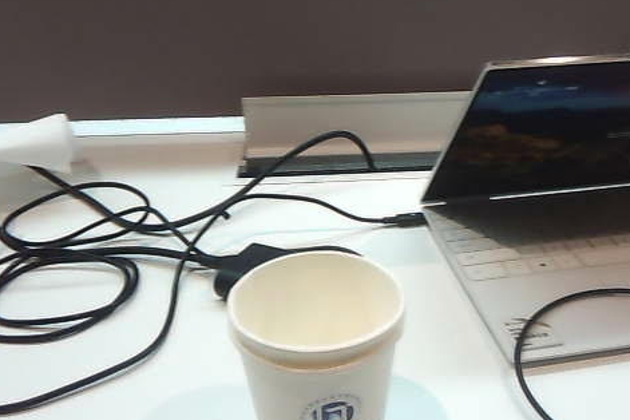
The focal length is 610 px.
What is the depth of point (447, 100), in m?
0.68
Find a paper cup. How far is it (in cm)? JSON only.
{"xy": [316, 317], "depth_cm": 28.4}
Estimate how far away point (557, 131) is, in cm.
43.4
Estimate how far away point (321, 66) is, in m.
0.68
